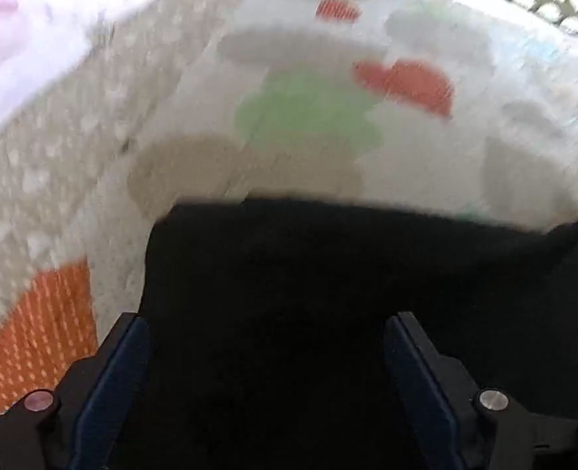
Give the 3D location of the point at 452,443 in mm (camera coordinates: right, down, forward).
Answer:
(32, 40, 67)

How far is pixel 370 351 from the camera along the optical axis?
0.15 m

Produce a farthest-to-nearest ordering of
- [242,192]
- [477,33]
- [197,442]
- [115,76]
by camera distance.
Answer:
[477,33], [115,76], [242,192], [197,442]

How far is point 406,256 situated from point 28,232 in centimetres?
18.7

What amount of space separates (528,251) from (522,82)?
0.27 metres

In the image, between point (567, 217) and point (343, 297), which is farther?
point (567, 217)

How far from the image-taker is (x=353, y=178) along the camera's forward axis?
0.770 feet

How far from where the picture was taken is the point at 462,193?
24.0cm

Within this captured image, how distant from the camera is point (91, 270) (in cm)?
17.7

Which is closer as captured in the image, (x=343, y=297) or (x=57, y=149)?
(x=343, y=297)

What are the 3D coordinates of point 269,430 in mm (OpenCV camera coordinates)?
(-6, 66, 127)

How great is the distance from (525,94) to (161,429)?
1.353ft

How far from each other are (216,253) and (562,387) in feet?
0.55

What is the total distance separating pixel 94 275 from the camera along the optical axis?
0.17 m

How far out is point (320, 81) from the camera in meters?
0.30

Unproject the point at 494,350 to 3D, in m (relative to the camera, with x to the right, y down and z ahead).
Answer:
(0.089, 0.050, 0.155)

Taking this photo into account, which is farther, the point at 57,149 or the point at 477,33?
the point at 477,33

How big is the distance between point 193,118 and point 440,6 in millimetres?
382

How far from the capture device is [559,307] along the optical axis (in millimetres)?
170

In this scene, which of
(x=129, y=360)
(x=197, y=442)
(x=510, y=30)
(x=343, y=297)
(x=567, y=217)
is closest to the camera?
(x=129, y=360)

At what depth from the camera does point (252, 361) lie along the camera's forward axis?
0.455 feet

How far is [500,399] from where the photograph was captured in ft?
0.24
